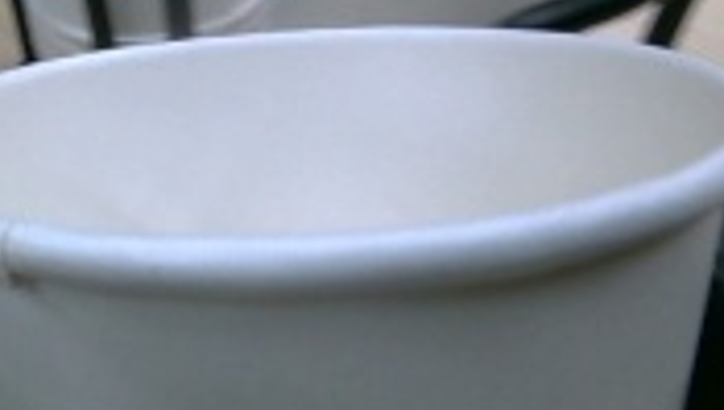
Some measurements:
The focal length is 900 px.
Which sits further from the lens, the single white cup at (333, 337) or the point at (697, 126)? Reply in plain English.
As for the point at (697, 126) and the single white cup at (333, 337), the farther away is the point at (697, 126).
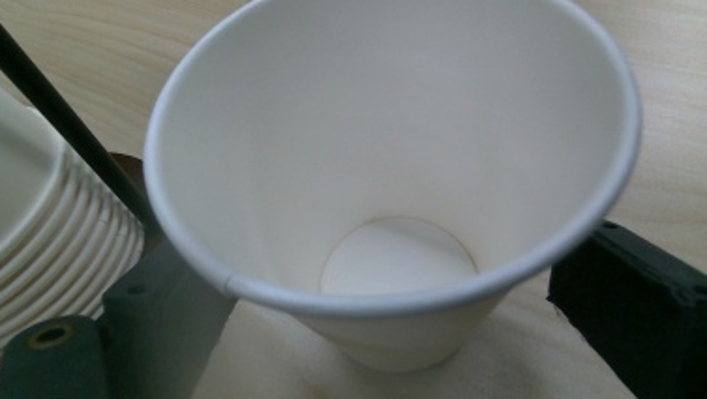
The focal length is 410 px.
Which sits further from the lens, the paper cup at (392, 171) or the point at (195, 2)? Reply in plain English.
As for the point at (195, 2) and the paper cup at (392, 171), the farther away is the point at (195, 2).
